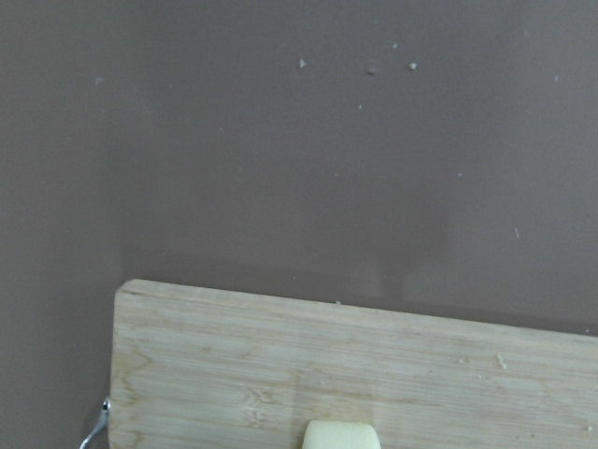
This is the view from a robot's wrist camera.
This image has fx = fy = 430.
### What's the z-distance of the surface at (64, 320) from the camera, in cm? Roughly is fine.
about 22 cm

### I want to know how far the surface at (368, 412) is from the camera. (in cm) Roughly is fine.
about 21 cm

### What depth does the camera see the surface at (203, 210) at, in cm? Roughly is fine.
about 21 cm

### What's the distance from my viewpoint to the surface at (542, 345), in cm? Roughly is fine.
about 20 cm

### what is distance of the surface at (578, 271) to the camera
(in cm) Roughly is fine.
about 22 cm

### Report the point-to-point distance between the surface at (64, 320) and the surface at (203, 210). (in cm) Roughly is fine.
about 9 cm

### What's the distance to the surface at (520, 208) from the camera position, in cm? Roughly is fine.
about 21 cm

